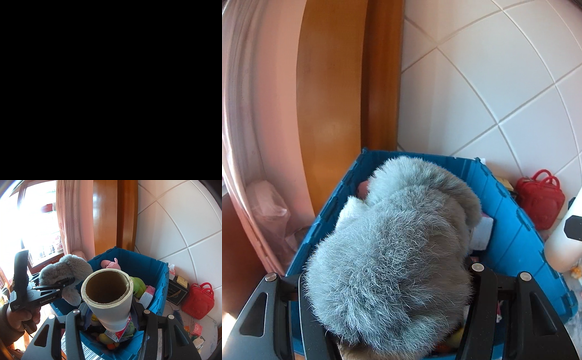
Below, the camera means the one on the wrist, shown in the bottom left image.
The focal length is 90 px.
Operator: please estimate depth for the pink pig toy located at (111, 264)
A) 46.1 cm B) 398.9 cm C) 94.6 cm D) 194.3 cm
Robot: A
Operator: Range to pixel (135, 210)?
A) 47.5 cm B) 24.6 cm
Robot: A
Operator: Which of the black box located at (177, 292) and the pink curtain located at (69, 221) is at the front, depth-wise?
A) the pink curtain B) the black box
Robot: B
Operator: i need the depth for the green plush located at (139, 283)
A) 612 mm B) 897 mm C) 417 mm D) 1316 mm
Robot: C
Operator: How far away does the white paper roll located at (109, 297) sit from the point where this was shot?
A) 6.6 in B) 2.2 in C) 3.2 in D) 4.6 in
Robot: D
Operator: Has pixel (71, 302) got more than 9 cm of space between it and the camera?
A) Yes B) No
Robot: A
